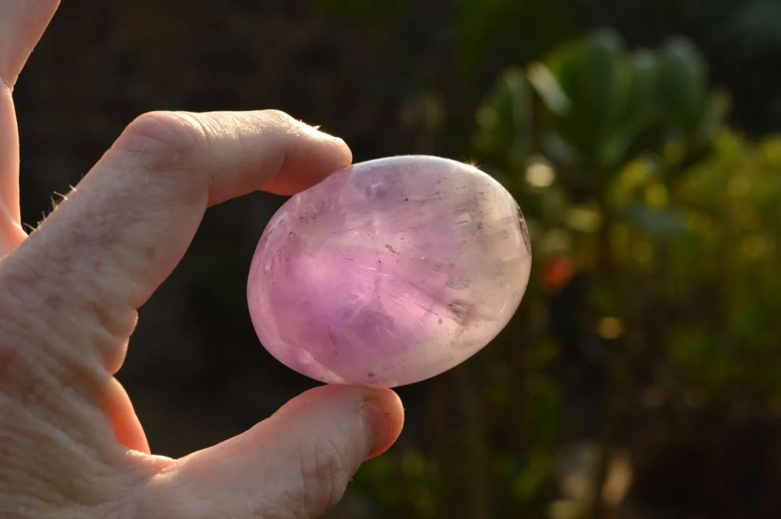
Estimate the true distance between the amethyst palm stone at pixel (388, 272) and pixel (149, 247). (in metres) Tell me briefly.
About 0.050 meters apart.
how far away is the amethyst palm stone at pixel (388, 272) from the camera in this shot
(in metres) Tell me briefly.
I'd say 0.247 meters.
What's the camera depth reading for pixel (77, 318)? (in metres) Tell me briefly.
The depth is 0.219 meters.
What is the depth value of pixel (149, 247)? (in metres) Tell me briefly.
I'd estimate 0.223 meters.
